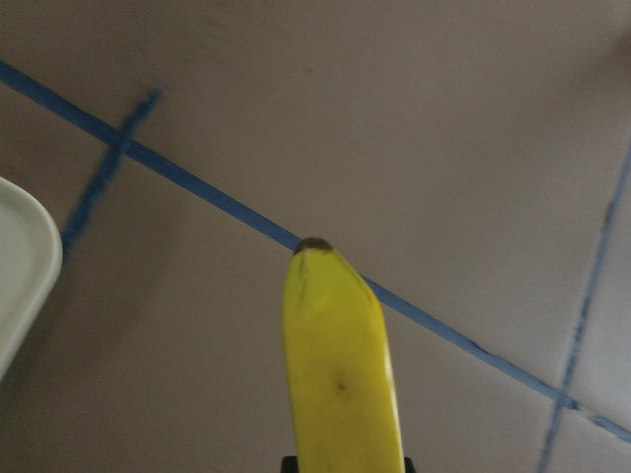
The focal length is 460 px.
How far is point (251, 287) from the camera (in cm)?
29.6
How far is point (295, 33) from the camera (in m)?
0.311
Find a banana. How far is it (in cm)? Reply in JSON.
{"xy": [347, 433], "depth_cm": 12.3}
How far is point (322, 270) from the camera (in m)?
0.141
